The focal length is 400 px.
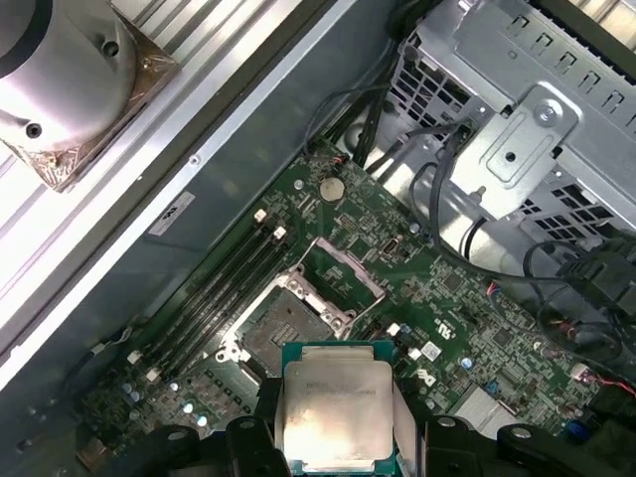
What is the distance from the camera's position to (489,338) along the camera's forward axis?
314 mm

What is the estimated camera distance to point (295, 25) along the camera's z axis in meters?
0.18

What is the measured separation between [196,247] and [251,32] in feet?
0.69

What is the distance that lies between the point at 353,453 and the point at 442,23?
252 millimetres

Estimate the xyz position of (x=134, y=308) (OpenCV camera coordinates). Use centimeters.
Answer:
(-13.2, 4.8, 28.6)

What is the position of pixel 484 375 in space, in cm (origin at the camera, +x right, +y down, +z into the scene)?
(13.5, 10.5, 31.2)

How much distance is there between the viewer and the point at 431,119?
1.024 ft

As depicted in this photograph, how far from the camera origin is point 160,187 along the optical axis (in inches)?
6.91

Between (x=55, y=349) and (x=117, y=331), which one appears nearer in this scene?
(x=55, y=349)

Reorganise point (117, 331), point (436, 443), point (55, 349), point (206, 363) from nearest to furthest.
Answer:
point (436, 443) < point (55, 349) < point (117, 331) < point (206, 363)

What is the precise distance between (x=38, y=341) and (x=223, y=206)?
0.14 m

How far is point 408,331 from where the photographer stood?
0.31 meters

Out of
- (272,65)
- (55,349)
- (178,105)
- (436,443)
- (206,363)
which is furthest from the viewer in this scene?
(178,105)

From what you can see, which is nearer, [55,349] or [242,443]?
[242,443]

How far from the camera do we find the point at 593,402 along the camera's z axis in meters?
0.30

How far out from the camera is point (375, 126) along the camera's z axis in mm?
333

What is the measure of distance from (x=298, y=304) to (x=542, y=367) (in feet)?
0.66

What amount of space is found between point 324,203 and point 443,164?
104 millimetres

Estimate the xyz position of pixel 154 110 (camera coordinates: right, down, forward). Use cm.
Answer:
(-14.6, -12.0, 35.5)

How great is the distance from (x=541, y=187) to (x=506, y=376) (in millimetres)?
149

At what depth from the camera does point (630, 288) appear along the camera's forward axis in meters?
0.24

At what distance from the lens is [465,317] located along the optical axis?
31.4 cm
